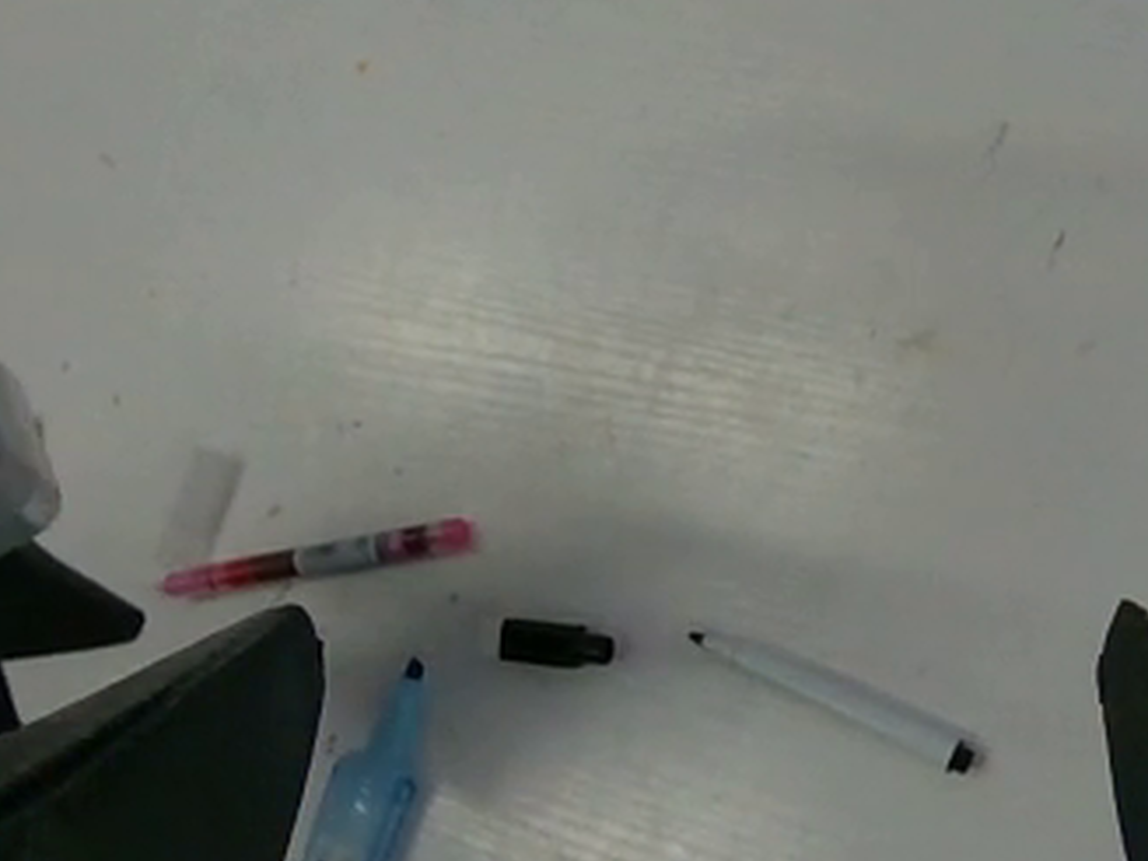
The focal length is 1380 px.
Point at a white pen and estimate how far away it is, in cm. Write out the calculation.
Position in the image: (834, 698)
Edges: (706, 629), (982, 764)
Size in the image = √((982 − 706)² + (764 − 629)²) = 307 px
Real size ≈ 8.8 cm
Distance from the camera = focal length × real size ÷ size in the image = 1380 × 8.8 ÷ 307 = 39.6 cm
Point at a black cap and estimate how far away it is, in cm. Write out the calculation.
Position in the image: (551, 642)
Edges: (497, 639), (612, 649)
Size in the image = √((612 − 497)² + (649 − 639)²) = 115 px
Real size ≈ 3.5 cm
Distance from the camera = focal length × real size ÷ size in the image = 1380 × 3.5 ÷ 115 = 42.0 cm
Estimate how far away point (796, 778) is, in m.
0.39
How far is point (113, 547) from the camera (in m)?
0.47
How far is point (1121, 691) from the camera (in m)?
0.14
